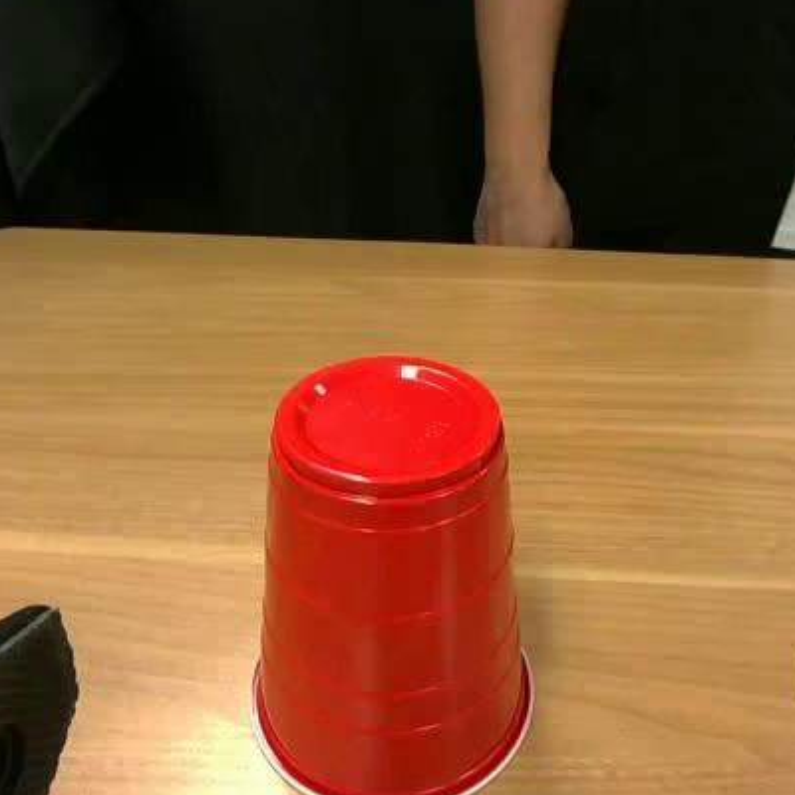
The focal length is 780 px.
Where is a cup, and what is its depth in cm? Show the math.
Pixel: (392, 682)
Edges: (265, 585), (513, 585)
Apparent size = 513 - 265 = 248 px
Actual size ≈ 6.8 cm
Depth = focal length × actual size / apparent size = 780 × 6.8 / 248 = 21.4 cm
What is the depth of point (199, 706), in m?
0.258
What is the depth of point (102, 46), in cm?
60.8
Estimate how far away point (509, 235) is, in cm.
65.8
